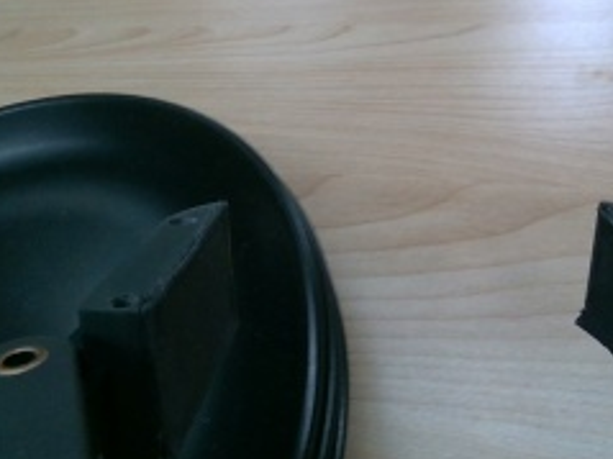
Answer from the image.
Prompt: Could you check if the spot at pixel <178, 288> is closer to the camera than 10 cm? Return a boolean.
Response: True

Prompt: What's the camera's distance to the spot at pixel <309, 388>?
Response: Around 12.1 cm.

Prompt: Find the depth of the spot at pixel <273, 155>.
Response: The camera is 23.8 cm from the spot at pixel <273, 155>.

